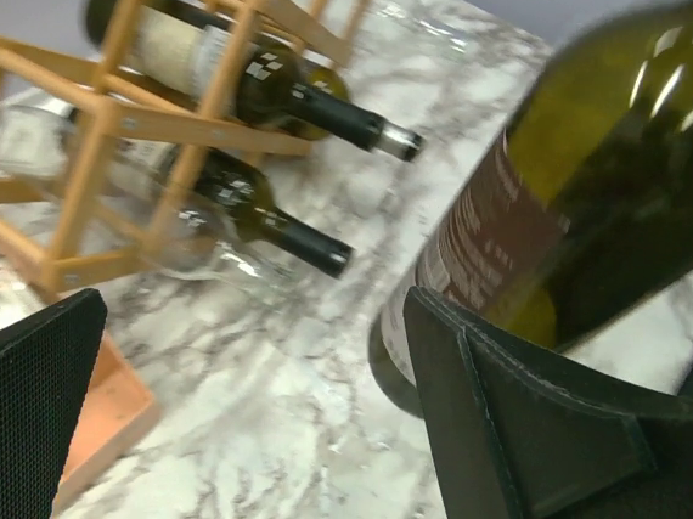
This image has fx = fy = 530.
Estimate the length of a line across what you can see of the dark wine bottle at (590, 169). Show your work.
Real span ≈ 8.0 cm
Endpoints: (533, 84), (667, 284)
Span in the image = √((667 − 533)² + (284 − 84)²) = 241 px
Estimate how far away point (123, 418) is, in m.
0.429
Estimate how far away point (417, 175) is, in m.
0.587
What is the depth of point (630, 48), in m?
0.153
